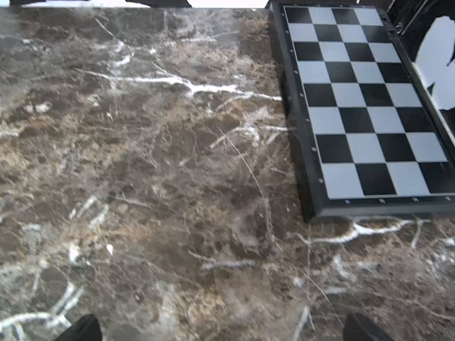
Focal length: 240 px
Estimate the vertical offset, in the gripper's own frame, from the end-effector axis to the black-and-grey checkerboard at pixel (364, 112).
Up by 3.6 cm.
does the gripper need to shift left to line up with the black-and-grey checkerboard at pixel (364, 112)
No.
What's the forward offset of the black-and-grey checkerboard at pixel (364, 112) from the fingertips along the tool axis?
20.5 cm.
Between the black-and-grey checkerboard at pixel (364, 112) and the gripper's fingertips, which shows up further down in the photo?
The gripper's fingertips.
